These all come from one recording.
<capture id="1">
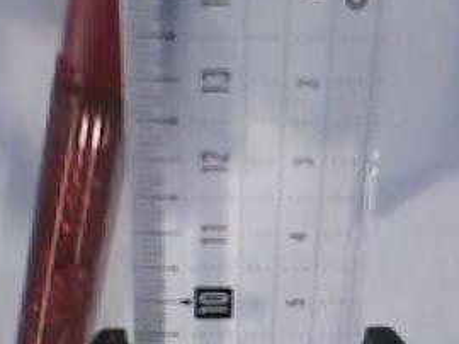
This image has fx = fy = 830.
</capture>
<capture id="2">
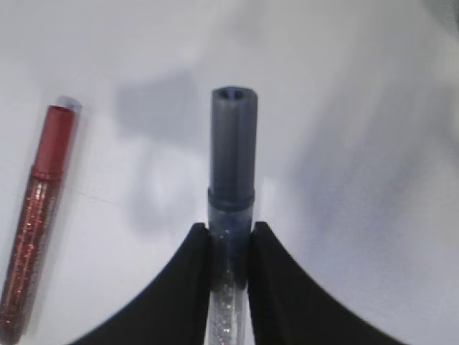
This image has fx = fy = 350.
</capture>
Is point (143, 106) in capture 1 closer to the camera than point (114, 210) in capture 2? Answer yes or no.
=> Yes
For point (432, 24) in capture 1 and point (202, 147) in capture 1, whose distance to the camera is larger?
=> point (432, 24) in capture 1
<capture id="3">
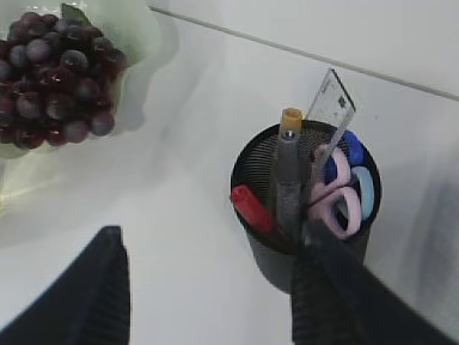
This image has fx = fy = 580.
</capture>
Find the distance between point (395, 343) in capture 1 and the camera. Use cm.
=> 11.1
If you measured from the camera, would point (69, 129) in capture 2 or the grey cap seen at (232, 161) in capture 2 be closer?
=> grey cap seen at (232, 161) in capture 2
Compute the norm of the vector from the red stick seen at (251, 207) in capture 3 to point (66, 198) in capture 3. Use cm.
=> 20.8
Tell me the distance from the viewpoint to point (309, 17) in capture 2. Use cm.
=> 15.7
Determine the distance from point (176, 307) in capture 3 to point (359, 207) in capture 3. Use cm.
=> 16.6
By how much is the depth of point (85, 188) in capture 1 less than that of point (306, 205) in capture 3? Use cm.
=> 20.3
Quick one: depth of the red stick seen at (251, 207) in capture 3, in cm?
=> 30.8
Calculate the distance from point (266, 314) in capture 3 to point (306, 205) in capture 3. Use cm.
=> 9.7
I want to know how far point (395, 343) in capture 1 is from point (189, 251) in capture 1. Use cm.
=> 3.0
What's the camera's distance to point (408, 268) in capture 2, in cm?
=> 18.3
